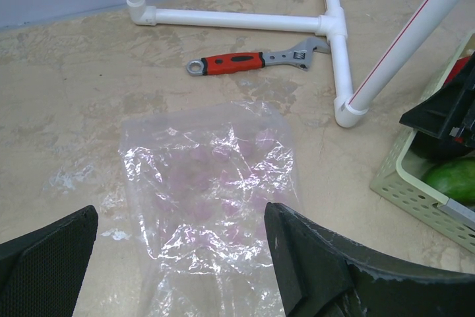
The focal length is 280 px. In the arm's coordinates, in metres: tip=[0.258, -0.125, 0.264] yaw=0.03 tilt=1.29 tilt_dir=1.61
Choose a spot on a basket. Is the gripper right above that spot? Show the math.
Basket: at (396, 184)
Going straight down, the gripper lands at: (198, 262)
Error right in the picture ≈ 0.253 m
Error up in the picture ≈ 0.085 m
Picture right, in the arm's axes = (cos(yaw), sin(yaw)) = (cos(0.03), sin(0.03)) = (1.000, 0.030)
Picture up, in the arm's axes = (-sin(yaw), cos(yaw)) = (-0.030, 1.000)
Move = error right · picture right + error up · picture up = 0.253 · (1.000, 0.030) + 0.085 · (-0.030, 1.000) = (0.250, 0.093) m
Target = tip + move = (0.258, -0.125) + (0.250, 0.093) = (0.508, -0.032) m
Length of the move = √(0.250² + 0.093²) = 0.267 m
Lined up (within 0.02 m)? 0.267 ≥ 0.02, so no
